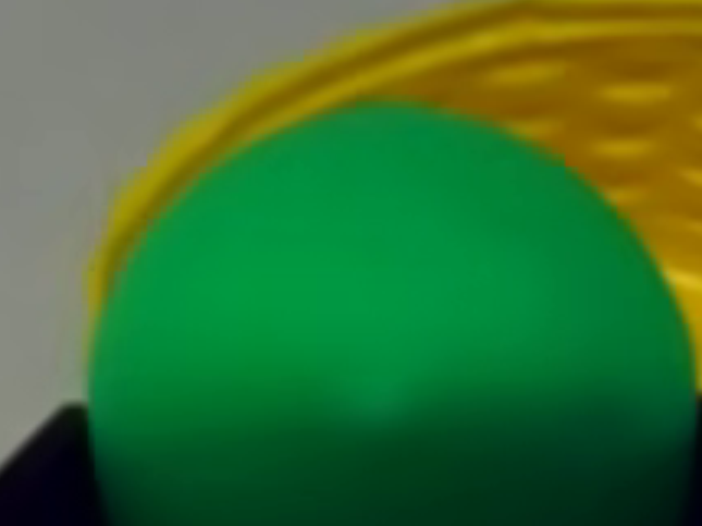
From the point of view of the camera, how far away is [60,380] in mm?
339

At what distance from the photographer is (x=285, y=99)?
0.25 metres

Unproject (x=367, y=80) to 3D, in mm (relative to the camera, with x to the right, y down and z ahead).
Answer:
(3, -37, 257)

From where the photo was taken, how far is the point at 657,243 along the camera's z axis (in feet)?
1.06

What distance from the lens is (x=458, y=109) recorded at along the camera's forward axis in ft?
0.90

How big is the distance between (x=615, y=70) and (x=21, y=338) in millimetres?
179

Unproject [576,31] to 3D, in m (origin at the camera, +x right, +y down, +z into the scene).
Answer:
(0.046, -0.048, 0.256)

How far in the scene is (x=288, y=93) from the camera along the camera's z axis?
0.25m

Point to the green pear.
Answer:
(386,357)

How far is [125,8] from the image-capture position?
38.5 centimetres

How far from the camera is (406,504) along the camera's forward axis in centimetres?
10.9

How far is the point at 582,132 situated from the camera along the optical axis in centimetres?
29.1
